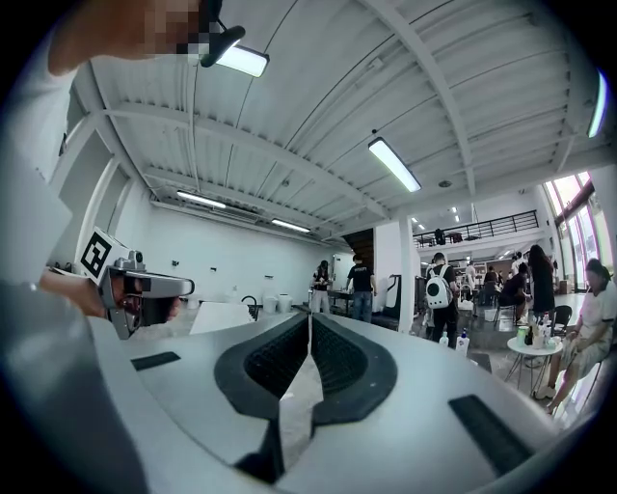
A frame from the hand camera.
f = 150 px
depth diff pixel x=340, y=218 - pixel x=236, y=186: 1.25 m.
depth diff pixel x=203, y=282 - pixel x=377, y=202: 0.82 m.
depth diff pixel x=342, y=180 - pixel x=380, y=122: 1.18 m.
true distance pixel x=203, y=282 to pixel x=342, y=180: 4.65 m.
pixel x=241, y=257 → pixel x=377, y=202 length: 4.24 m.
pixel x=241, y=257 distance to camera: 4.50 m.
